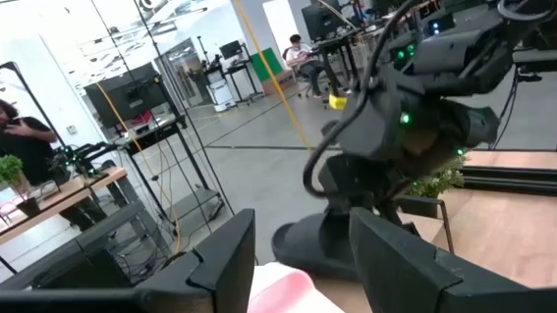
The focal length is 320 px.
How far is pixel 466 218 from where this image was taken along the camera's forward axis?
0.667 meters

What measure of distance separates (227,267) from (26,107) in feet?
10.833

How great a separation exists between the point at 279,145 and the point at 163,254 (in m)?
2.022

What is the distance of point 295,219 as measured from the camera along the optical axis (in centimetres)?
241.7

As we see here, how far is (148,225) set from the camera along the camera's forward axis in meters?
2.638

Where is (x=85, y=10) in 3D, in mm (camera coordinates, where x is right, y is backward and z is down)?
(-1880, -3054, -1428)

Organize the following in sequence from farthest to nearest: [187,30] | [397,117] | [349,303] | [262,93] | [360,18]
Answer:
1. [262,93]
2. [187,30]
3. [360,18]
4. [349,303]
5. [397,117]

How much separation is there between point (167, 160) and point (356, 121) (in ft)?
10.063

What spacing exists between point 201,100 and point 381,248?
228.29 inches

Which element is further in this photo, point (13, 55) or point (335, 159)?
point (13, 55)

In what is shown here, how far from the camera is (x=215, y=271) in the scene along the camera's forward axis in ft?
0.206

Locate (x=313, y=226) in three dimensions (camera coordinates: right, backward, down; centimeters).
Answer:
(5.1, -46.4, 10.2)

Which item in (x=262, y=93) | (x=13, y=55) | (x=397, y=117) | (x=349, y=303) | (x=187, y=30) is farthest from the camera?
(x=262, y=93)

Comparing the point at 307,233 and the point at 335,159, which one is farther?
the point at 307,233

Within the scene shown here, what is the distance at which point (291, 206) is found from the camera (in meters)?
2.610

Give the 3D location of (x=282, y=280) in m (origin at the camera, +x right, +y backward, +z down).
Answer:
(0.005, -0.389, 0.153)

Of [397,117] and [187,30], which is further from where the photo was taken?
[187,30]

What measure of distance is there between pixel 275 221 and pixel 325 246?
2.076 m

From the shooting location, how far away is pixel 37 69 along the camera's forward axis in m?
2.694

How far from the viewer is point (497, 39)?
11.28 inches

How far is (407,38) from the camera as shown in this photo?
15.669 ft

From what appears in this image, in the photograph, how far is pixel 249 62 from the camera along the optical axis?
594.6cm

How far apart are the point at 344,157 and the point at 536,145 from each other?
255.6cm
